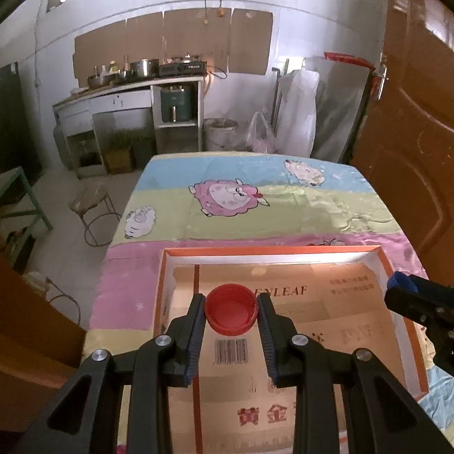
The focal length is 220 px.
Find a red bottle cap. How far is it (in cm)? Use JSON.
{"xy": [230, 308], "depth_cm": 12.2}
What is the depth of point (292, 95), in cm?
102.8
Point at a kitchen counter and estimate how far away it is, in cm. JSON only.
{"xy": [130, 91], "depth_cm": 105.3}
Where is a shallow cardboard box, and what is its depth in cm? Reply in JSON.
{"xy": [271, 250], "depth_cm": 25.2}
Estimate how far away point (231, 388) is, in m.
0.171
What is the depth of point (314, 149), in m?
1.399
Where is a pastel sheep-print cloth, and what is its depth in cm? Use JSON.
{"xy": [256, 199], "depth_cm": 36.0}
